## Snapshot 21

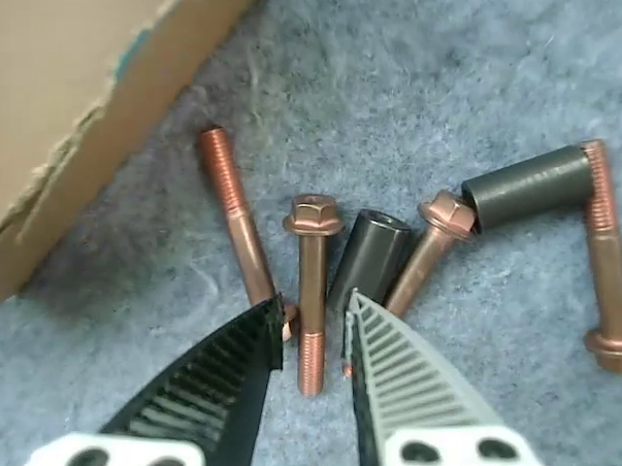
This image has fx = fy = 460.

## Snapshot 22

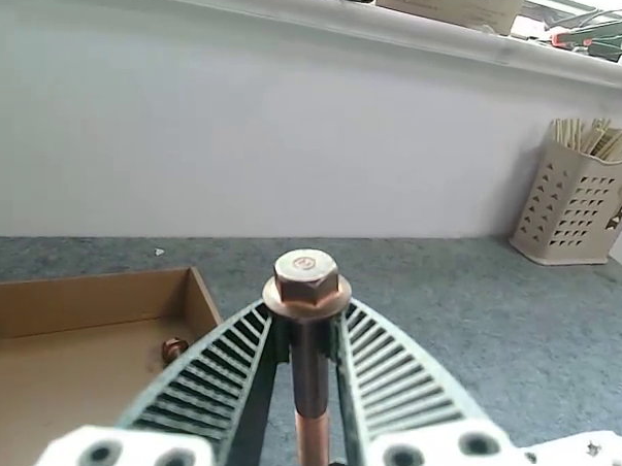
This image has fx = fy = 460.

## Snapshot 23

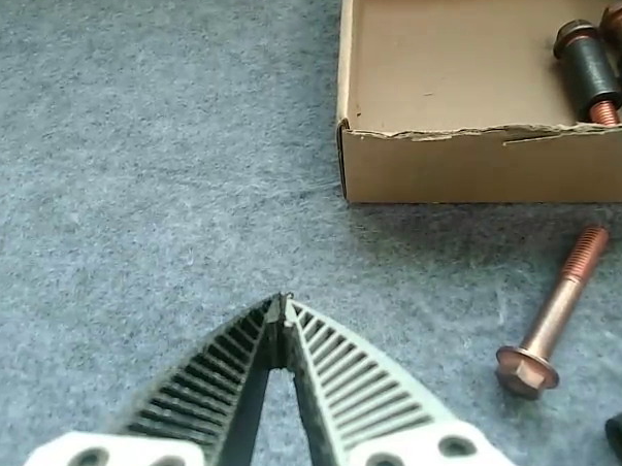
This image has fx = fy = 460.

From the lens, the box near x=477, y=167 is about 17.2 cm away.
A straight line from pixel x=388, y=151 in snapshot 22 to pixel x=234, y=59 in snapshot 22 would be 21.1 cm long.
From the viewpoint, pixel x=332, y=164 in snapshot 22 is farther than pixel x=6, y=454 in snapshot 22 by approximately 27.1 cm.
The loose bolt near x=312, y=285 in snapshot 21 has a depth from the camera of 15.5 cm.
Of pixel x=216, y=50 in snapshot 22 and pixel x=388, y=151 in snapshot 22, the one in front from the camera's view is pixel x=216, y=50 in snapshot 22.
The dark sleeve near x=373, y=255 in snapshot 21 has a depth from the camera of 14.5 cm.
